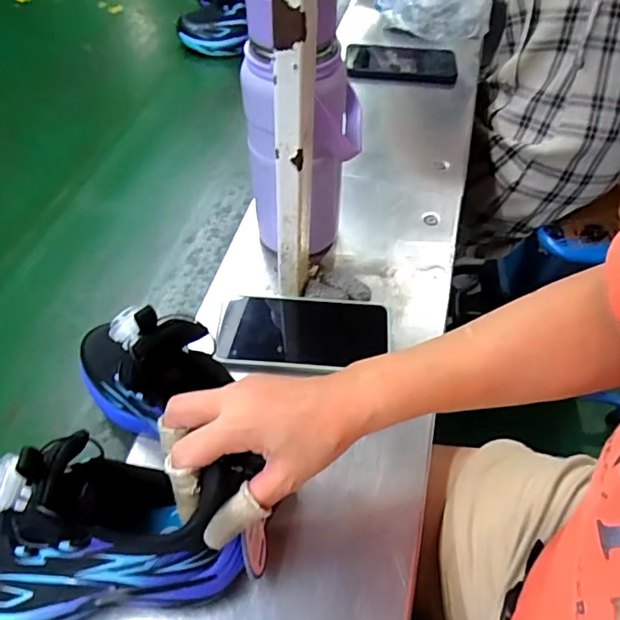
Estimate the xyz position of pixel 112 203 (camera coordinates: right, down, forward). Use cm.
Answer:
(-24.1, -13.0, 64.8)

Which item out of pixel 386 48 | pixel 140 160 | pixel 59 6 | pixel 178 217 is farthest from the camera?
pixel 59 6

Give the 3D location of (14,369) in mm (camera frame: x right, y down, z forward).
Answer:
(-280, 57, 496)

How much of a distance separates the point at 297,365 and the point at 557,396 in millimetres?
213

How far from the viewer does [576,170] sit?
0.79m

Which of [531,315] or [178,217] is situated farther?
[178,217]

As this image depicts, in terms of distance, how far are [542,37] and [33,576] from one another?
0.83m

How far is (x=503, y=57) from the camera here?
2.728 feet

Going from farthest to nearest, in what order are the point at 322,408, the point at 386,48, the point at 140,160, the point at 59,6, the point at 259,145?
the point at 59,6
the point at 386,48
the point at 140,160
the point at 259,145
the point at 322,408

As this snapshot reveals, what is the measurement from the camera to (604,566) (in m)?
0.21

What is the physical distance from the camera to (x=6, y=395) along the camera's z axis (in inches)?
18.92

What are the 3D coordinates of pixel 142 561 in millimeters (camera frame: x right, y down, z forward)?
(-101, 152, 311)

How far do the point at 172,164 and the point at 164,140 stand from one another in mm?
68

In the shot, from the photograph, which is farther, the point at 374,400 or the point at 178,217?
the point at 178,217

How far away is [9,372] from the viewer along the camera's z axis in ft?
1.62

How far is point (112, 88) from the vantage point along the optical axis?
1138 millimetres

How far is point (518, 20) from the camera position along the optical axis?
0.79m

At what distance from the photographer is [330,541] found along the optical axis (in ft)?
1.28

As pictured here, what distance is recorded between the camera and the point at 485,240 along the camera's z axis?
35.23 inches

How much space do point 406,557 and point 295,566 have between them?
0.08 m

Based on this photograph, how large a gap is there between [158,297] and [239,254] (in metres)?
0.10

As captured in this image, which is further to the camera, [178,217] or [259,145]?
[178,217]

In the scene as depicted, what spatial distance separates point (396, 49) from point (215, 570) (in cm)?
77.8
